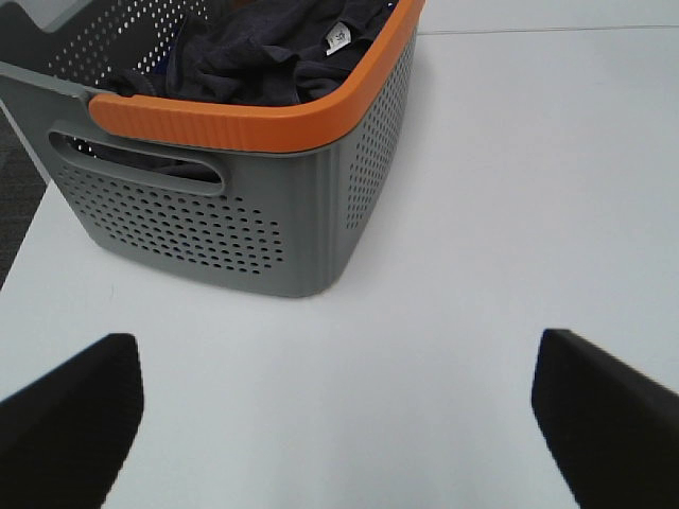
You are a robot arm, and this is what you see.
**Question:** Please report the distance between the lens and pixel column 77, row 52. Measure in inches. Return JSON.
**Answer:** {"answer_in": 17.0}

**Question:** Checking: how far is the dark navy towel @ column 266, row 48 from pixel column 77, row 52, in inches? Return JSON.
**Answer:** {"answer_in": 6.2}

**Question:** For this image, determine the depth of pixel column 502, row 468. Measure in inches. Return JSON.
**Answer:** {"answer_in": 13.5}

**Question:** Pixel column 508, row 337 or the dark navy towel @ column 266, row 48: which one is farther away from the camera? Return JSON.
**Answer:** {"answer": "dark navy towel @ column 266, row 48"}

